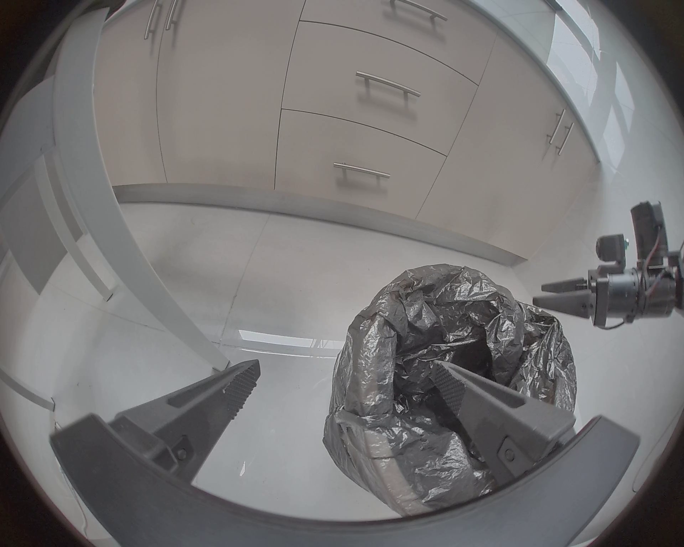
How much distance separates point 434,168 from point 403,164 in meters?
0.10

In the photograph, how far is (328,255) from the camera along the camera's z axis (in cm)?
52.4

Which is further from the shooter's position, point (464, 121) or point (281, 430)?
point (464, 121)

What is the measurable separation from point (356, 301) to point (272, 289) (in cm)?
19.9

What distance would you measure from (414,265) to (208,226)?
686 mm

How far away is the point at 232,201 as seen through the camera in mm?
552

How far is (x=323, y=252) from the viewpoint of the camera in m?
0.53

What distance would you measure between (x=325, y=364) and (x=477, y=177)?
67.3cm

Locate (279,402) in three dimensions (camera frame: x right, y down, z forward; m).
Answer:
(-0.103, 0.212, 0.257)

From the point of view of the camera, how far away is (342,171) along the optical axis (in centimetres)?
46.3

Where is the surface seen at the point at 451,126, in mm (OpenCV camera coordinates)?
(288, -389, 356)

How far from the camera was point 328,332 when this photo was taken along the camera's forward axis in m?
0.37

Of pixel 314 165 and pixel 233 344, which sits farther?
pixel 314 165

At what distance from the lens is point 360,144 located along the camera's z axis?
1.335 feet

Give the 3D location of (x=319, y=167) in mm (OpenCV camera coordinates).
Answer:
(-59, -287, 451)

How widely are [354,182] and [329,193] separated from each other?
0.08 m

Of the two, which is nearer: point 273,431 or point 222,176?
point 273,431

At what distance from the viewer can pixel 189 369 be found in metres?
0.24

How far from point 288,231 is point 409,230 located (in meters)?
0.44

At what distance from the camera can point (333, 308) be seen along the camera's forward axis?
411 millimetres

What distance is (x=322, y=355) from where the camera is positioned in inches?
13.16

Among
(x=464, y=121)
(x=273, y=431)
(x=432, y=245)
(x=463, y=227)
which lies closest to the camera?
(x=273, y=431)

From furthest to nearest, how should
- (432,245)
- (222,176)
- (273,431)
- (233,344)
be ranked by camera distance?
(432,245) → (222,176) → (233,344) → (273,431)
